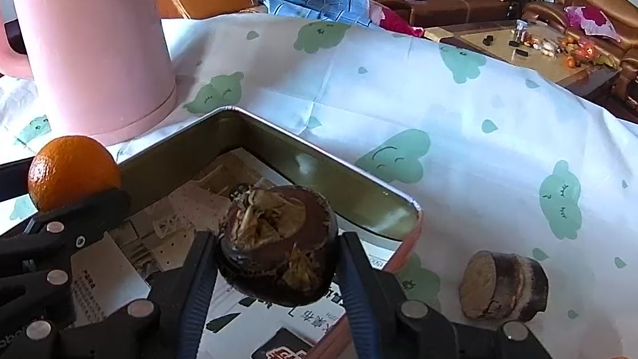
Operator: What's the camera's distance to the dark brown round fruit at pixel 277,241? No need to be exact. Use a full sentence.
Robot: Looking through the camera, the dark brown round fruit at pixel 277,241 is about 0.11 m away.
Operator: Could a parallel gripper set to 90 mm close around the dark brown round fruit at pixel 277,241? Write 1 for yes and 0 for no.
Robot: 1
